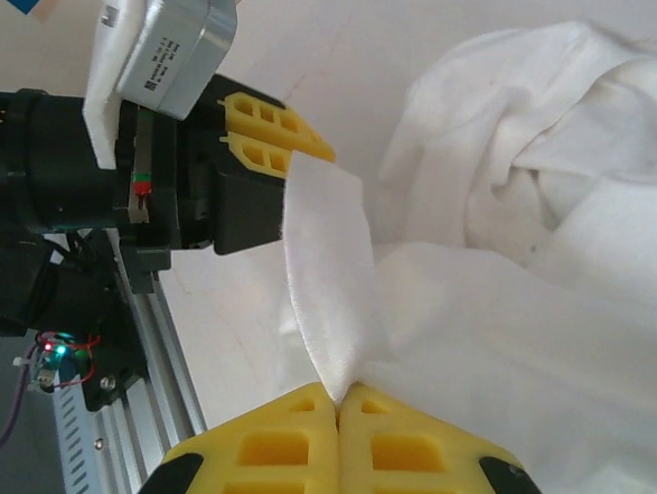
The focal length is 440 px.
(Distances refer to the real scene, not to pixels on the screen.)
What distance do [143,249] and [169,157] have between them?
3.6cm

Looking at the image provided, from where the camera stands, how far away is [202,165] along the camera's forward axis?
0.571ft

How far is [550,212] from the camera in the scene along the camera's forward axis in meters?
0.240

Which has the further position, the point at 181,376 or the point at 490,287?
the point at 181,376

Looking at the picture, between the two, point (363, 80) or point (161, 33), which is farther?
point (363, 80)

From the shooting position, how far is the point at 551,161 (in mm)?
241

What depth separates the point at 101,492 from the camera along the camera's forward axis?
0.362 m

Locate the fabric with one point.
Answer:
[328,261]

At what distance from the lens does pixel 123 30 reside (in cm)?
12.5

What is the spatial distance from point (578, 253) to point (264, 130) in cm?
15.0

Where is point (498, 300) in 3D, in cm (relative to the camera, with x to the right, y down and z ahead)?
(7.5, 2.4, 19.2)

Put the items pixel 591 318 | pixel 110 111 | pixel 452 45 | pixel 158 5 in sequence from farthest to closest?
pixel 452 45 > pixel 591 318 > pixel 110 111 > pixel 158 5

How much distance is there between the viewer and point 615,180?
18.3 cm

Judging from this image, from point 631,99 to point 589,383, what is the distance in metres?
0.176

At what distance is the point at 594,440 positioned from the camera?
16.3 cm

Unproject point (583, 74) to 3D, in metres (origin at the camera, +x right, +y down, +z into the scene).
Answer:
(0.152, -0.103, 0.258)

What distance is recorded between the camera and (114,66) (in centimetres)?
13.4

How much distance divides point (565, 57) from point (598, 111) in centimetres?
4.3
